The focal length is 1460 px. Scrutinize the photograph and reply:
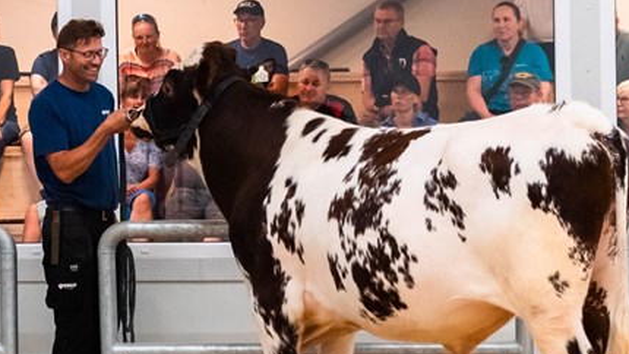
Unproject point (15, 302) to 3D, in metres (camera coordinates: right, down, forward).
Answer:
(-1.18, 0.49, 5.71)

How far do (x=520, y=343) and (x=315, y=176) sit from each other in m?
1.11

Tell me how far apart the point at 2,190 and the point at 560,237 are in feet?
9.00

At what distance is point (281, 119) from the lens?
222 inches

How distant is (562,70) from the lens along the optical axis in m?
6.26

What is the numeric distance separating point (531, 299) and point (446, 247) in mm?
330

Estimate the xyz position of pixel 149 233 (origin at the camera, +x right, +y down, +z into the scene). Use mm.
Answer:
(-648, 222, 5740)

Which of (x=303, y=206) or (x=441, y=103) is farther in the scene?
(x=441, y=103)

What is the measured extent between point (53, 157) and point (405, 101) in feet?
5.13

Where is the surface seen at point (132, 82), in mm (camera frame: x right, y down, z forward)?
(-789, -409, 6309)

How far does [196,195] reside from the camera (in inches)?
250

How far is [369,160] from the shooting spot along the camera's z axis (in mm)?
5196

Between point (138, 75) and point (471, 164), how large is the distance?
2021 mm

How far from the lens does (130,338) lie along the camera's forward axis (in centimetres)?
598

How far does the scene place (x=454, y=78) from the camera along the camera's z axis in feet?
20.9

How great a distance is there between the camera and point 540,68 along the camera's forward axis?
631 centimetres

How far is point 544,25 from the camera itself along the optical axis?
629cm

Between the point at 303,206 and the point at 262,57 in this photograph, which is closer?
the point at 303,206

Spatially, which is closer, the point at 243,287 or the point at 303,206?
the point at 303,206

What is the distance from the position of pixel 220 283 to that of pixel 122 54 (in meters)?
1.08

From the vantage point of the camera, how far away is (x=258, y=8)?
634 cm
